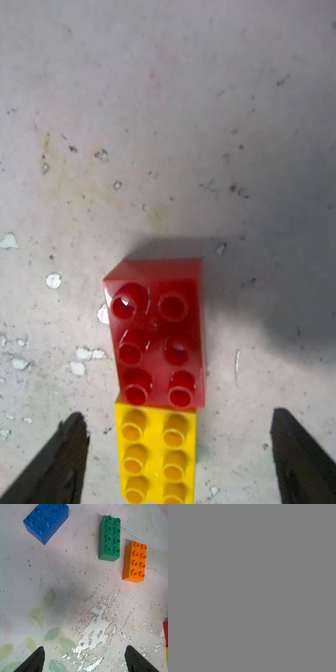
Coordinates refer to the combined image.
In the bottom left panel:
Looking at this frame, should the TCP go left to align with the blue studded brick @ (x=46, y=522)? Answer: Yes.
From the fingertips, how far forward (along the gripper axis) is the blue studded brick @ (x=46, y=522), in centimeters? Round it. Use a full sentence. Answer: Only counting the approach direction, the blue studded brick @ (x=46, y=522) is forward of the fingertip plane by 10 centimeters.
